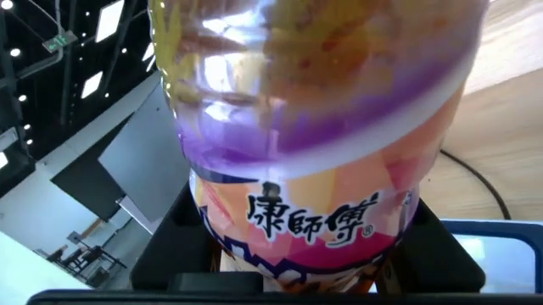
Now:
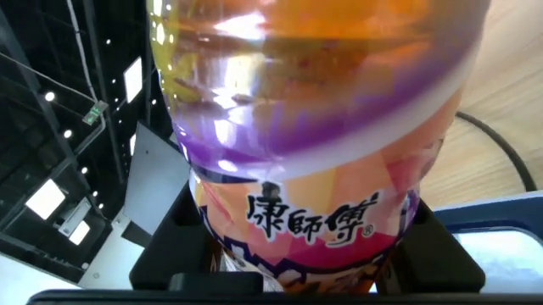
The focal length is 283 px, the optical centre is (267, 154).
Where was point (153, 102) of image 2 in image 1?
[124, 50]
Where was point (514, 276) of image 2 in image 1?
[515, 262]
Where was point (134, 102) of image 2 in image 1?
[103, 43]
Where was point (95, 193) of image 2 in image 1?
[27, 126]
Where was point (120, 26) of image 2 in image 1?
out of view
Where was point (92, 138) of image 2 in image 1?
[43, 66]
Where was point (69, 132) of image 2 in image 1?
[17, 51]
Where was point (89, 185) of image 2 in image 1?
[22, 116]
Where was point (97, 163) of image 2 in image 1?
[37, 94]
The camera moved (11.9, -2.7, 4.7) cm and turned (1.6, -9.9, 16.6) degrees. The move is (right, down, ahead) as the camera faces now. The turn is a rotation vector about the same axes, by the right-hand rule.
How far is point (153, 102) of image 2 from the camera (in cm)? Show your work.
Match in image 1: (124, 50)
Lens distortion: small
Without the rotation = (124, 50) rotated by (-1.6, 9.9, -16.6) degrees = (161, 101)
Parallax in x = 161 - 153 = 8 px, too small to triangulate
Estimated depth ≈ 538.7 cm
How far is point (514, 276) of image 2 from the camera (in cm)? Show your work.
Match in image 1: (515, 262)
Lens distortion: small
Without the rotation = (515, 262) rotated by (-1.6, 9.9, -16.6) degrees = (649, 194)
Parallax in x = 649 - 514 = 135 px
Pixels from centre = 649 - 267 = 382 px
Depth = (focal length · move right - pixels from centre · move ahead) / parallax = (283 · 11.9 - 382 · 4.7) / 135 = (3367.7 - 1795.4) / 135 = 1572.3 / 135 = 11.6 cm
